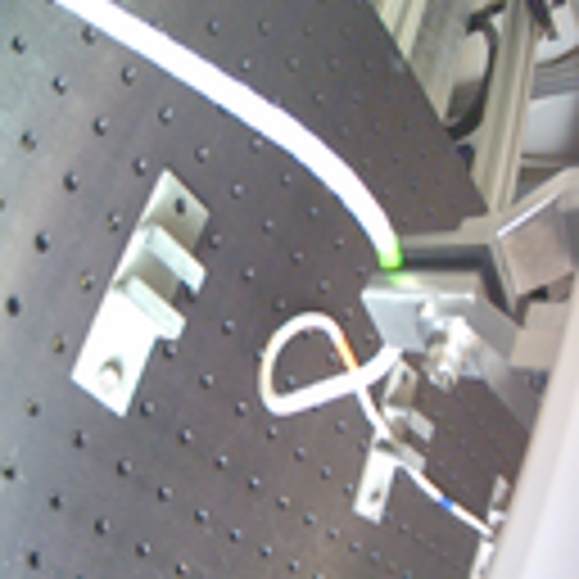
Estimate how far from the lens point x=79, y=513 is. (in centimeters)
Estimated at 20.3cm.
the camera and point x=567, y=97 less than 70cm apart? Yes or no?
No.
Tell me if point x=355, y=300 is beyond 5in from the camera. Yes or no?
Yes.
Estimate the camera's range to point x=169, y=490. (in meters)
It's roughly 0.232m from the lens.
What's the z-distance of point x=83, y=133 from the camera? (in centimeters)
Its depth is about 20.5cm.
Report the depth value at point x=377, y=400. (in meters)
Somewhere near 0.327m.
